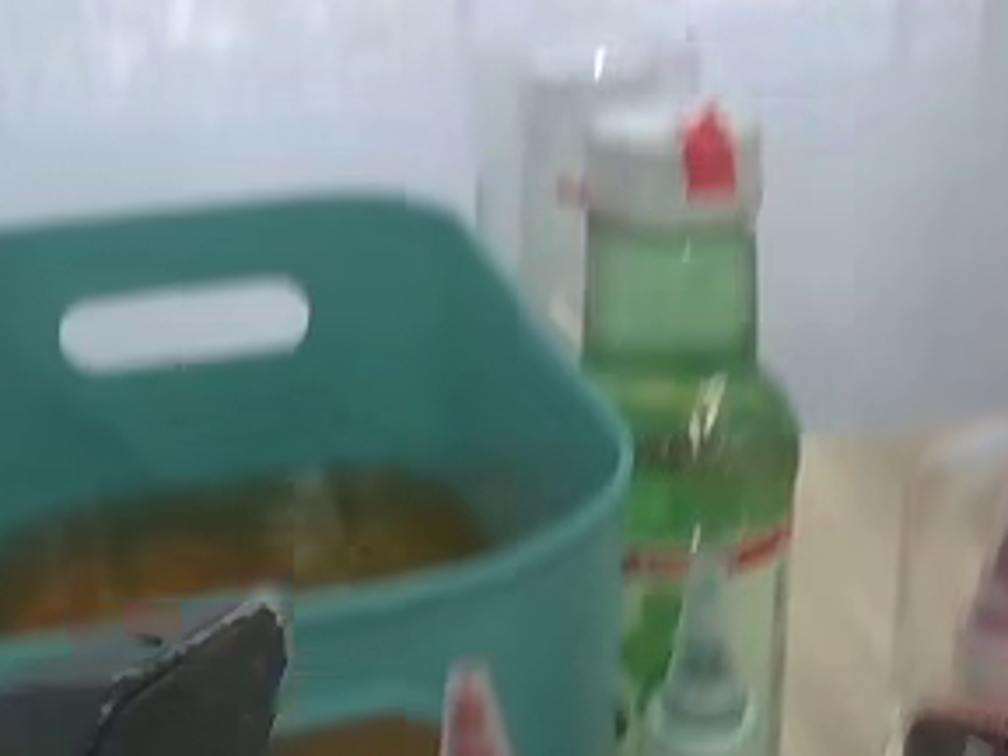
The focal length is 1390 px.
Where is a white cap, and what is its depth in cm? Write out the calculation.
Pixel: (666, 166)
Edges: (586, 164), (757, 164)
Size in pixels = 757 − 586 = 171 px
Physical size ≈ 3.8 cm
Distance from the camera = focal length × physical size / size in pixels = 1390 × 3.8 / 171 = 30.9 cm
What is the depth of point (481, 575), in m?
0.217
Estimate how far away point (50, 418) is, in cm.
43.6
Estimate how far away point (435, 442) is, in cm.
44.2
